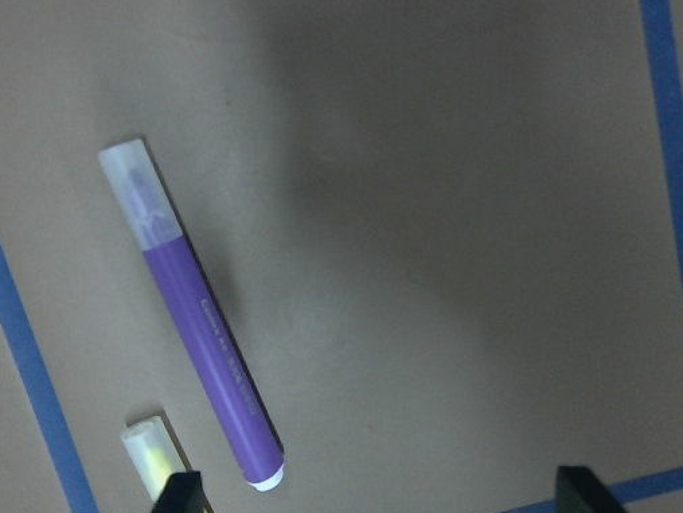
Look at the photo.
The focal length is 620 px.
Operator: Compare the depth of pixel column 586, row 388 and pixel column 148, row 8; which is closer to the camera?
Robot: pixel column 148, row 8
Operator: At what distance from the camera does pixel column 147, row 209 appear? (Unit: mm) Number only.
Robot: 203
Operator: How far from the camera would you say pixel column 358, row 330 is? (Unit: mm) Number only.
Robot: 218
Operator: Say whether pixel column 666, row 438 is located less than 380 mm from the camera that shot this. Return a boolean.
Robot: True
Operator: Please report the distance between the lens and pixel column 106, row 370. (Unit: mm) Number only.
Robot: 213
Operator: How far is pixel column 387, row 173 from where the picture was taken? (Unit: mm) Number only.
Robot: 210
